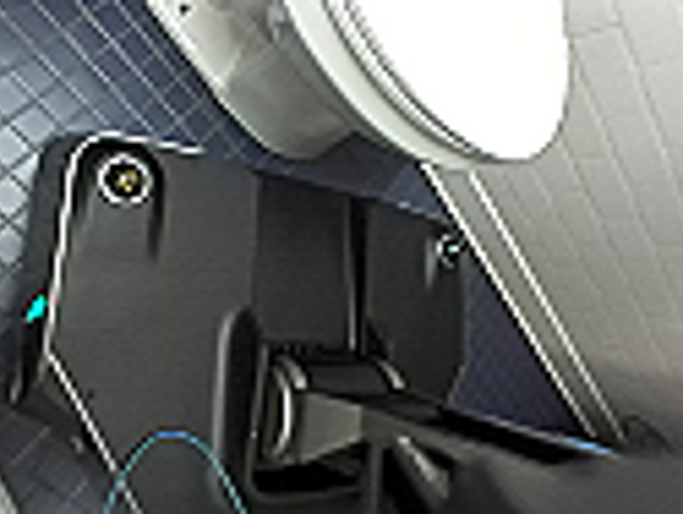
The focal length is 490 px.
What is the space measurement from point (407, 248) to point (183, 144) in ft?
1.463

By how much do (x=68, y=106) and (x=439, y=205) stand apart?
89.7 centimetres

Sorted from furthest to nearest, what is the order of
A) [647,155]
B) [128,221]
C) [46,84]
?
[647,155]
[46,84]
[128,221]

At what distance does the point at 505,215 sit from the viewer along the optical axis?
4.254ft

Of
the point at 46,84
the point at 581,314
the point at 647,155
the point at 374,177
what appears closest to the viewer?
the point at 46,84

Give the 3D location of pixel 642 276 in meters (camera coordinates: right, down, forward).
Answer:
(0.706, 0.046, 1.186)

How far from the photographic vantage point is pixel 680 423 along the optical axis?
4.944ft

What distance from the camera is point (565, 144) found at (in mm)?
1047

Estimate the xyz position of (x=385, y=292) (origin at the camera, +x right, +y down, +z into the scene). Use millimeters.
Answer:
(68, 57, 782)

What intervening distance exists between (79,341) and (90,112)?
0.461m

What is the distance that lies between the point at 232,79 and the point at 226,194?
0.371m

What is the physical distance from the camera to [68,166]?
52.0 cm

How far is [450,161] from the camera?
0.693m

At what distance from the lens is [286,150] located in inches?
39.33

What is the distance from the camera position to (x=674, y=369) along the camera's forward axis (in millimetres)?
1344

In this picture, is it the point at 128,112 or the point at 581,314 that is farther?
the point at 581,314

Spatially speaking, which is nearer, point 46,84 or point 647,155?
point 46,84

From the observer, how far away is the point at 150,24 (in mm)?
855

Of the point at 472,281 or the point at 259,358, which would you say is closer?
the point at 259,358

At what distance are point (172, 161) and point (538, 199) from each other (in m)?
0.908

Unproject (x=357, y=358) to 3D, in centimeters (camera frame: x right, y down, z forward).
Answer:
(2.2, 14.1, 67.9)

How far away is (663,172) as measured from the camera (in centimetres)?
96.7

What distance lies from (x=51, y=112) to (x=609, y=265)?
1.225m
